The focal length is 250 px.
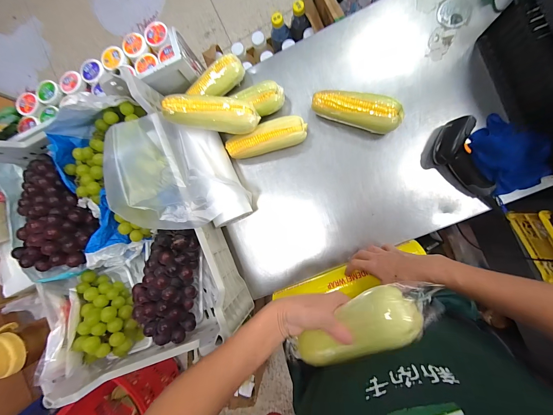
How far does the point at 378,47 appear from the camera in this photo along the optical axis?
1.795ft

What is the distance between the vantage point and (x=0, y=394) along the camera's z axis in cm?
118.9

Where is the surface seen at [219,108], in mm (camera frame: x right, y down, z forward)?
(-107, -186, 477)

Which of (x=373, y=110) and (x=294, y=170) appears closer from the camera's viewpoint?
(x=373, y=110)

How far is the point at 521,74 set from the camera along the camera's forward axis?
459 mm

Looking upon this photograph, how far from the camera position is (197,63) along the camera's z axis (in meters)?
0.665

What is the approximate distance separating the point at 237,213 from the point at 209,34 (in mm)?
1438

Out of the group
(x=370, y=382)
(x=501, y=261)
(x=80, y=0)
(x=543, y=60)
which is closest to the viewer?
(x=370, y=382)

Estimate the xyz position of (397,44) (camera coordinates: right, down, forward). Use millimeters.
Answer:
(257, -347, 543)

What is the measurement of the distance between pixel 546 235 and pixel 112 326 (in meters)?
0.949

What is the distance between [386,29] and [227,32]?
1210mm

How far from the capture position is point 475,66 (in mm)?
521

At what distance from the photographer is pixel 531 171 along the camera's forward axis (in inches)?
18.79

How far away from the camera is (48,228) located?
50.2cm

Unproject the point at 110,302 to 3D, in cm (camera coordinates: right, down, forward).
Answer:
(-34.5, 19.8, 52.7)

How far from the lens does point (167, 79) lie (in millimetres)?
548

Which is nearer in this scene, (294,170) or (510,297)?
(510,297)

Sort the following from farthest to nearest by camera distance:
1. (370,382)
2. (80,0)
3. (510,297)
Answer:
1. (80,0)
2. (510,297)
3. (370,382)

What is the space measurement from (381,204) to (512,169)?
0.781ft

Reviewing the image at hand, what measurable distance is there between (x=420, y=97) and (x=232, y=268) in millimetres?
545

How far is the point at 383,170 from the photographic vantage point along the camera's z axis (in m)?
0.543

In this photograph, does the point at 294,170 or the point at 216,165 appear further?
the point at 294,170

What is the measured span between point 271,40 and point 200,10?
107.3 cm
